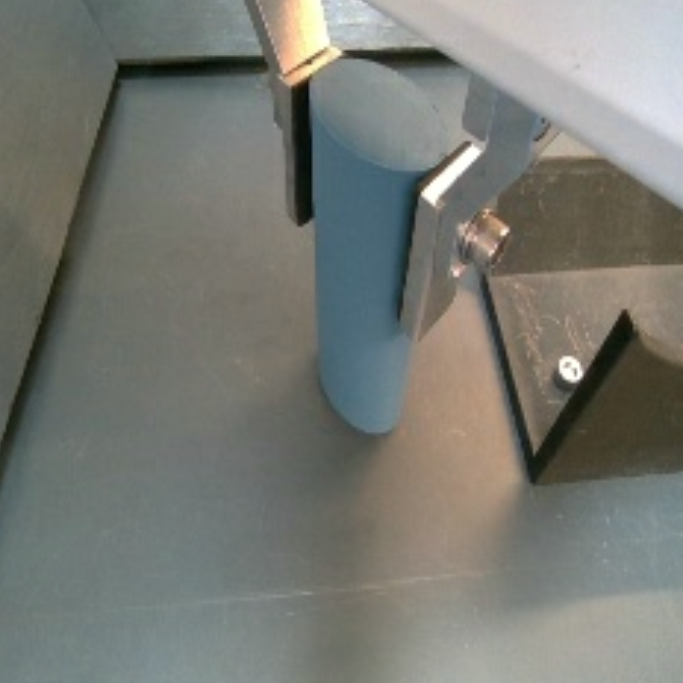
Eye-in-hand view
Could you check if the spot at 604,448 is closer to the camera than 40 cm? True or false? true
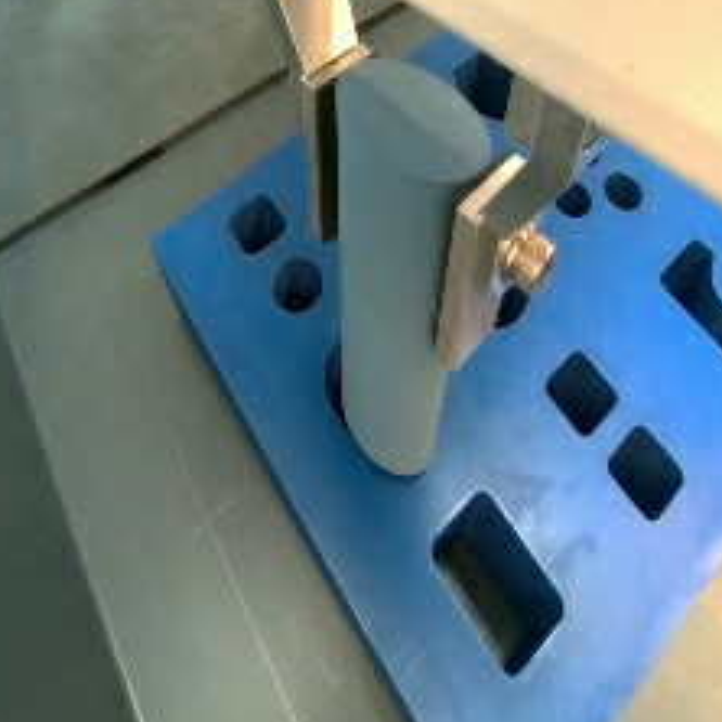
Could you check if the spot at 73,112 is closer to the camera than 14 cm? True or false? false
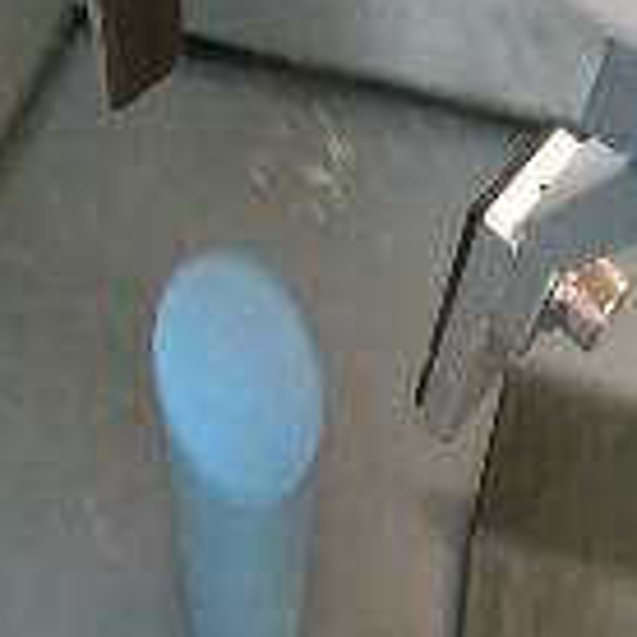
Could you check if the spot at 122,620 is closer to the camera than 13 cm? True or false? false
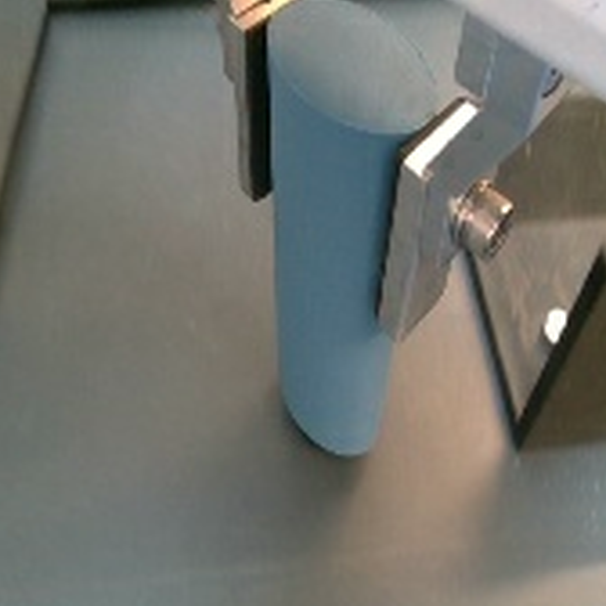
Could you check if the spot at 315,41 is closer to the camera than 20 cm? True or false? true
